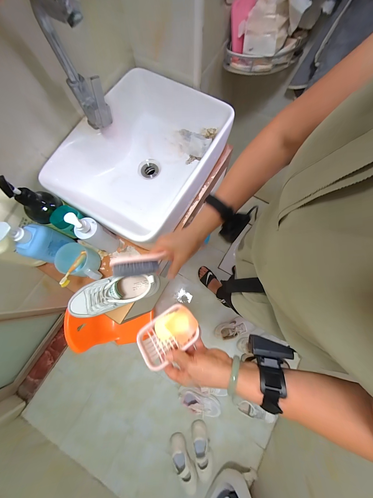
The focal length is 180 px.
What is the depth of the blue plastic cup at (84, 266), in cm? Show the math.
Edges: (55, 255), (101, 264)
True span across the view: about 12.9 cm
Span in the image = sqrt((101 - 55)^2 + (264 - 255)^2) = 47 px
Depth = focal length * true span / span in the image = 180 * 12.9 / 47 = 49.4 cm
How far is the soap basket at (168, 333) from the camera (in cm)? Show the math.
Edges: (142, 356), (194, 316)
True span across the view: about 13.8 cm
Span in the image = sqrt((194 - 142)^2 + (356 - 316)^2) = 66 px
Depth = focal length * true span / span in the image = 180 * 13.8 / 66 = 37.6 cm
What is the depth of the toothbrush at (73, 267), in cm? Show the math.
Edges: (86, 252), (60, 286)
True span across the view: about 11.3 cm
Span in the image = sqrt((86 - 60)^2 + (286 - 252)^2) = 43 px
Depth = focal length * true span / span in the image = 180 * 11.3 / 43 = 47.3 cm
